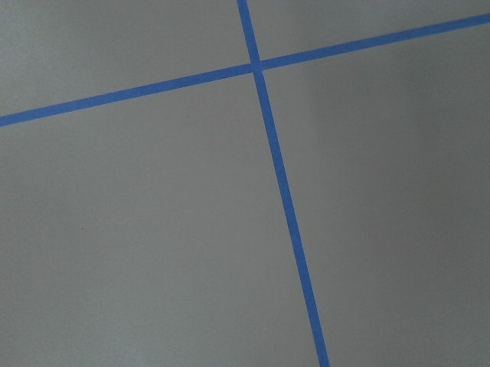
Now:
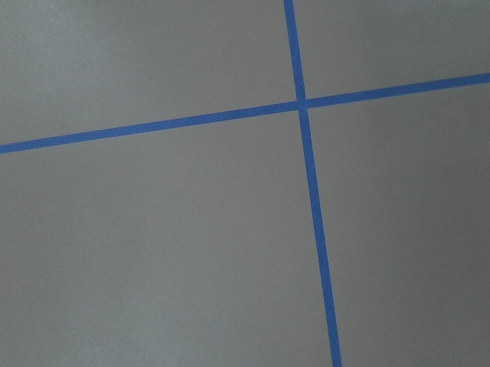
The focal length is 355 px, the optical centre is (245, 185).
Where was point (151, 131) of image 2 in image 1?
[93, 106]
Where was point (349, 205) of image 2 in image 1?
[314, 168]
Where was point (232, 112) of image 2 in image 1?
[182, 79]
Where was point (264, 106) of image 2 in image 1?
[217, 71]
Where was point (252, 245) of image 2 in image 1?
[217, 221]
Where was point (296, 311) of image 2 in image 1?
[270, 286]
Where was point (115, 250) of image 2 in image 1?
[63, 242]
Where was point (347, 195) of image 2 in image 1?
[311, 158]
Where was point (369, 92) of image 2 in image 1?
[324, 49]
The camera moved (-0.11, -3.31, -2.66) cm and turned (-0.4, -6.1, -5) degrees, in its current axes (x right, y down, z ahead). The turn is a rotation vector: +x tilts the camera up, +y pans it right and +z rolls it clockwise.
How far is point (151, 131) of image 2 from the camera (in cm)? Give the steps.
Match in image 1: (93, 106)
Lens distortion: small
Corrected for the turn = (93, 106) rotated by (0.4, 6.1, 5) degrees = (143, 96)
Shift in y = 96 − 131 = -35 px
Pixels from centre = 96 − 185 = -89 px
Depth = (focal length × move down − pixels from centre × move ahead) / shift = (355 × (-3.31) − (-89) × (-2.66)) / (-35) = (-1175.05 − 236.74) / (-35) = -1411.79 / (-35) = 40.3 cm
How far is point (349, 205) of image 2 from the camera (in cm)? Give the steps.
Match in image 1: (314, 168)
Lens distortion: small
Corrected for the turn = (314, 168) rotated by (0.4, 6.1, 5) degrees = (356, 173)
Shift in y = 173 − 205 = -32 px
Pixels from centre = 173 − 185 = -12 px
Depth = (focal length × move down − pixels from centre × move ahead) / shift = (355 × (-3.31) − (-12) × (-2.66)) / (-32) = (-1175.05 − 31.92) / (-32) = -1206.97 / (-32) = 37.7 cm
